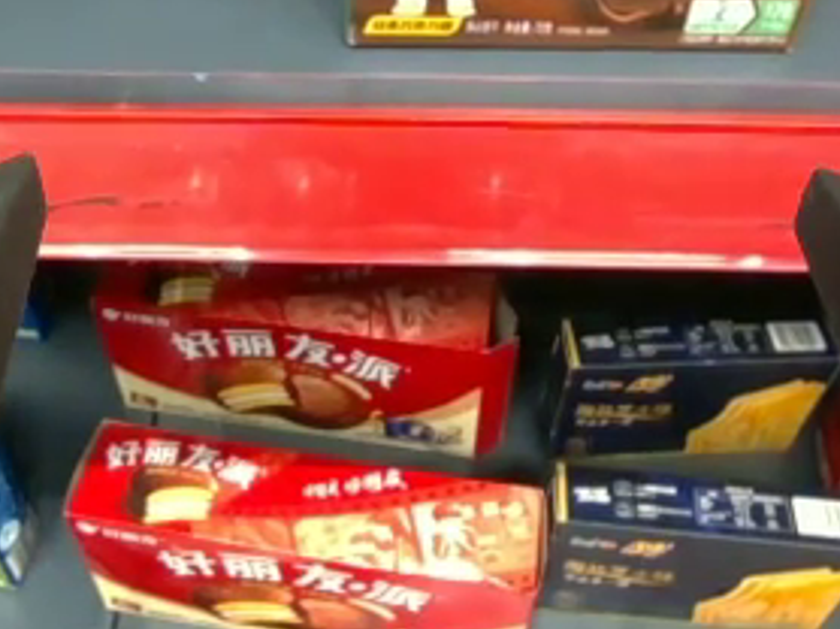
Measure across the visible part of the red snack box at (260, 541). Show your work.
Physical size: about 23.2 cm
Endpoints: (66, 511), (538, 586)
Apparent size = sqrt((538 - 66)^2 + (586 - 511)^2) = 478 px
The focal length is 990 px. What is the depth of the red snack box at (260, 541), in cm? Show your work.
Depth = focal length * physical size / apparent size = 990 * 23.2 / 478 = 48.1 cm
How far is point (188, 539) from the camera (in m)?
0.481
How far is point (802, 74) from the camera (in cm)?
23.6
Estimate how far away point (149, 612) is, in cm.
53.9
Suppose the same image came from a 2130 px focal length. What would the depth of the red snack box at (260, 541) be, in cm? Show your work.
Depth = focal length * physical size / apparent size = 2130 * 23.2 / 478 = 103.4 cm
